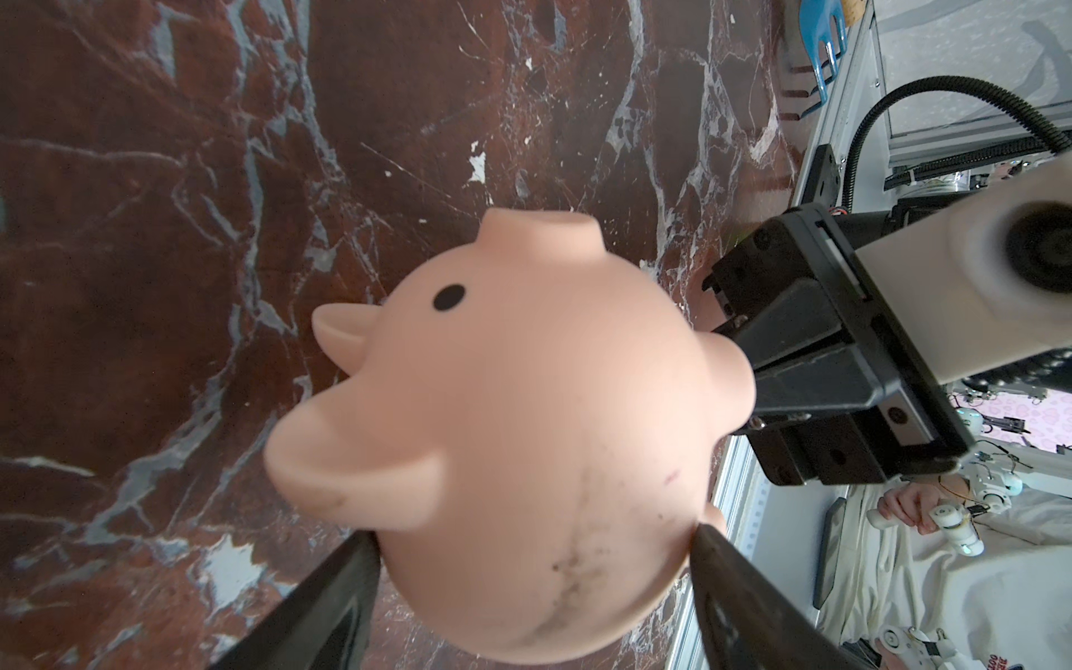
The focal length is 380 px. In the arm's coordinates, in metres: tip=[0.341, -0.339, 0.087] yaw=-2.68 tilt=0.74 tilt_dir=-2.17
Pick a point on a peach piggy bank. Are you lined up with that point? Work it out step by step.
Peach piggy bank: at (519, 429)
Going straight down, the gripper lands at: (533, 545)
Error right in the picture ≈ -0.015 m
Error up in the picture ≈ 0.038 m
Picture right, in the arm's axes = (cos(yaw), sin(yaw)) = (cos(-2.68), sin(-2.68)) = (-0.895, -0.445)
Picture up, in the arm's axes = (-sin(yaw), cos(yaw)) = (0.445, -0.895)
Move = error right × picture right + error up × picture up = -0.015 × (-0.895, -0.445) + 0.038 × (0.445, -0.895) = (0.030, -0.027) m
New position = tip + move = (0.341, -0.339) + (0.030, -0.027) = (0.371, -0.366) m
Length of the move = √(0.030² + (-0.027)²) = 0.040 m
Lined up (within 0.02 m)? 0.040 ≥ 0.02, so no
